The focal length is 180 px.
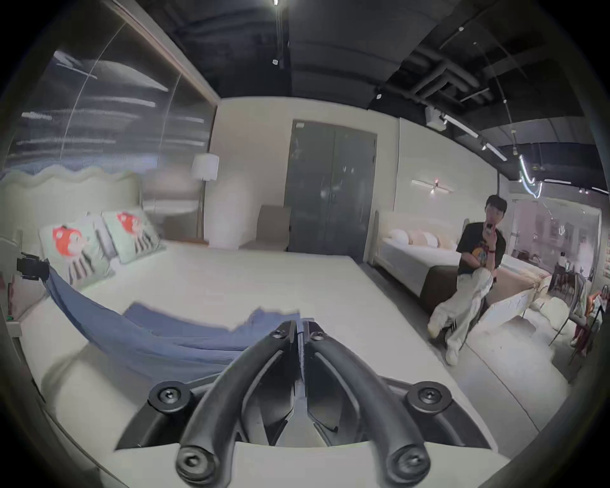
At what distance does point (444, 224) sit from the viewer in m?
2.90

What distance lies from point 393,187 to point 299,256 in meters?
2.41

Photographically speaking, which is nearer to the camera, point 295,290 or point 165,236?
point 295,290

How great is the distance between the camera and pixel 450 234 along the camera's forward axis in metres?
2.82

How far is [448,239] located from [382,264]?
4.745 feet

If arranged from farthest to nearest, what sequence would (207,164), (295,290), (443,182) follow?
(443,182), (207,164), (295,290)

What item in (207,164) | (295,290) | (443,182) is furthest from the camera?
(443,182)

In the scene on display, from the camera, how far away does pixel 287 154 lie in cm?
261.2

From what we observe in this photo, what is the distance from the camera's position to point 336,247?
9.851 ft

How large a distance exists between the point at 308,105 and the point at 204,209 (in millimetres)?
2486

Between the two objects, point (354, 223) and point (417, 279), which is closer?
point (417, 279)

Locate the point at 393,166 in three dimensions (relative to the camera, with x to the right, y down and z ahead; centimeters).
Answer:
(154.7, -137.1, 271.5)

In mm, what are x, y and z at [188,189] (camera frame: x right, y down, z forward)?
(-1662, -784, 2147)

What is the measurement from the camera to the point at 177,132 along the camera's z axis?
159.0cm

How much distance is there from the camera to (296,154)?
262.4 centimetres

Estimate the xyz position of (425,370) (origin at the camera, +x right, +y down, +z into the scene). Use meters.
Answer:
(0.340, 0.353, 0.350)

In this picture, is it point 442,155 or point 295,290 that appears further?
point 442,155

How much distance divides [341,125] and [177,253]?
9.613 ft

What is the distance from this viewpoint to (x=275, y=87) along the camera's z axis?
7.593ft

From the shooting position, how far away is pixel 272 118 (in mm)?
2461

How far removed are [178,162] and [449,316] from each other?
3.13 metres

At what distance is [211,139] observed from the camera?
97.04 inches

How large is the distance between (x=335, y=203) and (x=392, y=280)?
1476mm
